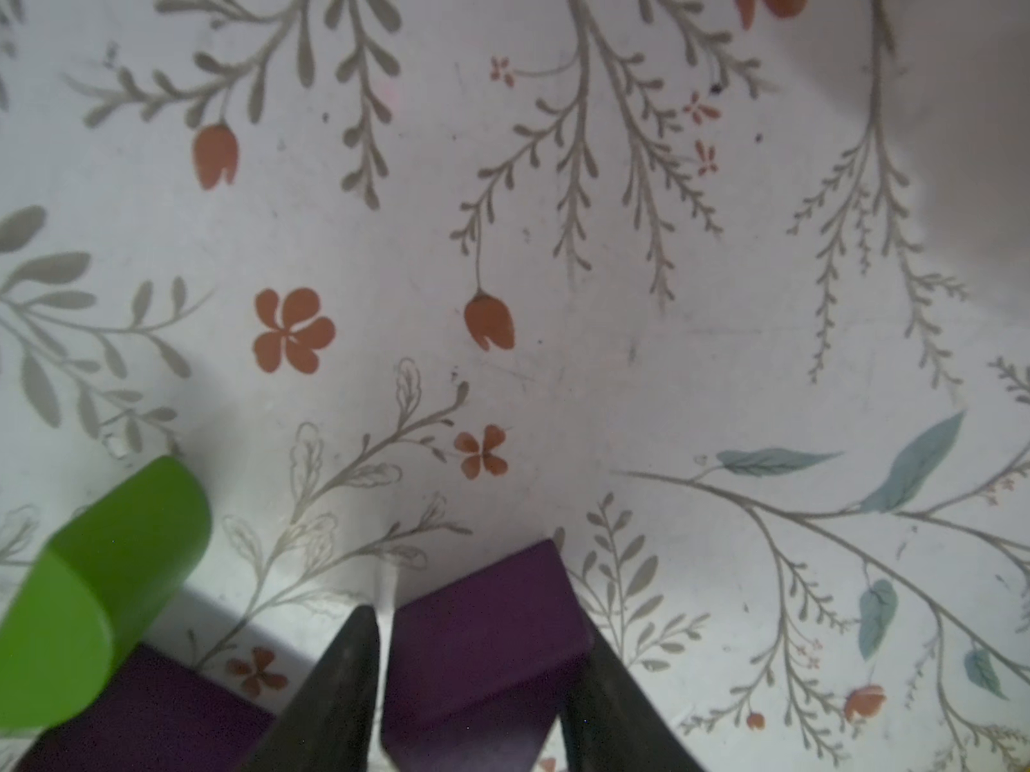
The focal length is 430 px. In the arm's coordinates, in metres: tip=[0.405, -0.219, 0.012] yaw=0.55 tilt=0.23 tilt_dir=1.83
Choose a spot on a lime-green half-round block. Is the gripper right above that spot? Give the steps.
Lime-green half-round block: pixel (93, 600)
Where the gripper would land: (473, 617)
Offset right in the picture ≈ -0.061 m
Offset up in the picture ≈ 0.025 m
Picture right, in the arm's axes = (cos(yaw), sin(yaw)) = (cos(0.55), sin(0.55)) = (0.853, 0.523)
Picture up, in the arm's axes = (-sin(yaw), cos(yaw)) = (-0.523, 0.853)
Move = offset right * picture right + offset up * picture up = -0.061 * (0.853, 0.523) + 0.025 * (-0.523, 0.853) = (-0.065, -0.011) m
Target = tip + move = (0.405, -0.219) + (-0.065, -0.011) = (0.340, -0.230) m
Length of the move = sqrt((-0.065)^2 + (-0.011)^2) = 0.066 m
Lined up (within 0.02 m)? 0.066 >= 0.02, so no
